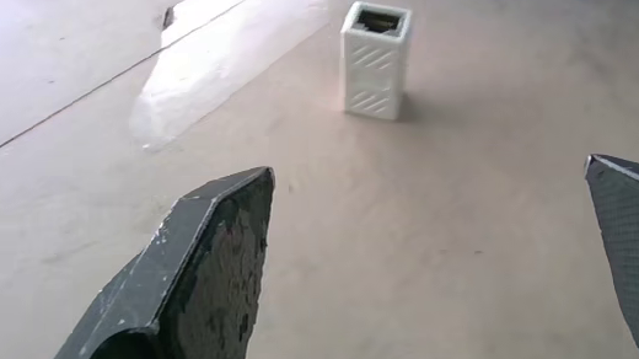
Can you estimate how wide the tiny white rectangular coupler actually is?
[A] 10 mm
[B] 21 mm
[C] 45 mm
B
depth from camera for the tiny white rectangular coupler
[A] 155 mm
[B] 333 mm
A
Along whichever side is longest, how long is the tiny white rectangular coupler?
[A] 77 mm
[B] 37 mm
B
